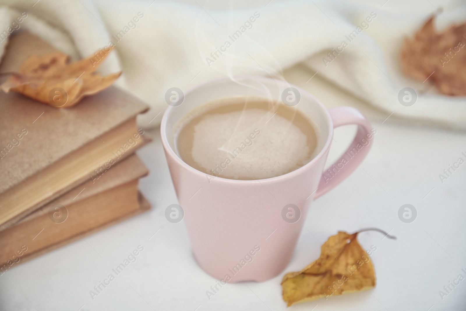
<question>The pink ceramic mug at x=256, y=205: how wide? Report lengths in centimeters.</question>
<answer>9 cm wide.</answer>
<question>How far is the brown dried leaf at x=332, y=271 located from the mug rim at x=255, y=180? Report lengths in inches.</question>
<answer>It's about 4 in.</answer>
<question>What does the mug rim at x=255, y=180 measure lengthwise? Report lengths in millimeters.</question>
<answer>Estimated 85 mm.</answer>
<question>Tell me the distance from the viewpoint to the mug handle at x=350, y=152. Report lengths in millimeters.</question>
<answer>It's 330 mm away.</answer>
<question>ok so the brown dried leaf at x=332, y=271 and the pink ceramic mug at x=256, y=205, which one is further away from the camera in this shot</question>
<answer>That would be the brown dried leaf.</answer>
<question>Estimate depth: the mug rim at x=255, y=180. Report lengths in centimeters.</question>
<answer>The depth is 27 cm.</answer>
